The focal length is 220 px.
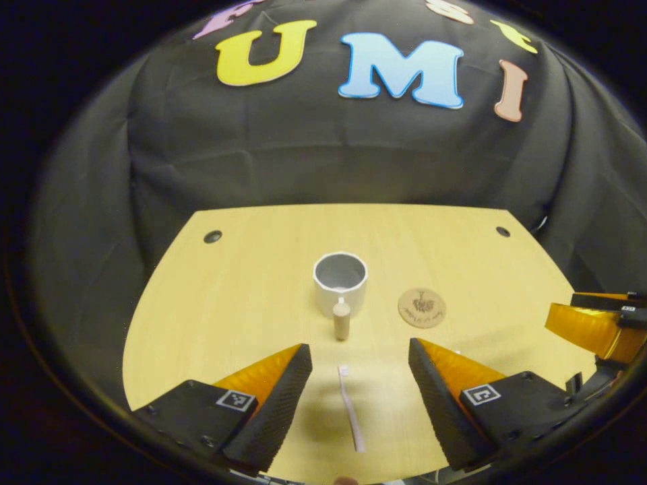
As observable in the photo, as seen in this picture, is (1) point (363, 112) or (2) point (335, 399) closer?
(2) point (335, 399)

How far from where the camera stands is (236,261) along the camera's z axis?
0.49 metres

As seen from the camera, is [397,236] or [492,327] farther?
[397,236]

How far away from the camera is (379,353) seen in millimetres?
293

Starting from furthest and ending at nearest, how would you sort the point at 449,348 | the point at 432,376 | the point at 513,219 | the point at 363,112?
the point at 513,219 → the point at 363,112 → the point at 449,348 → the point at 432,376

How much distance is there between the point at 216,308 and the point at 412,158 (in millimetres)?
715

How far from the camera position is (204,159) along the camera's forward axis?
24.21 inches

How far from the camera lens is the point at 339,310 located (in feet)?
0.83

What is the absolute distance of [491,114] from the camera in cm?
43.9

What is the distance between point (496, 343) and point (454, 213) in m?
0.52

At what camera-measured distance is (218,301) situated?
1.298 feet

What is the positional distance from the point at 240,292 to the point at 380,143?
60.0 centimetres

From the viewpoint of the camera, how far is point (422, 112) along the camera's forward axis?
494 mm

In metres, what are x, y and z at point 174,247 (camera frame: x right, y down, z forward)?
(-0.448, 0.016, 0.530)

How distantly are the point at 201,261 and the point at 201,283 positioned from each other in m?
0.08

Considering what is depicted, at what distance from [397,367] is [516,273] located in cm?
44.0

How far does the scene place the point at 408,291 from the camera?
40.0cm

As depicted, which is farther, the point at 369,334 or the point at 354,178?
the point at 354,178

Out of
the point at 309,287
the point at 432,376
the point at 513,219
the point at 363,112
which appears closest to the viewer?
the point at 432,376

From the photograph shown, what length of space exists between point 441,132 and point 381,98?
0.23m

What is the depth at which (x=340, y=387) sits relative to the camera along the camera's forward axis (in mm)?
248

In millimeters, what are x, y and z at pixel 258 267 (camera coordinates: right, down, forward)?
(-150, 65, 472)

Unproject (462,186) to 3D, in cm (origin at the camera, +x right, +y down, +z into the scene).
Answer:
(50.3, -23.9, 63.9)
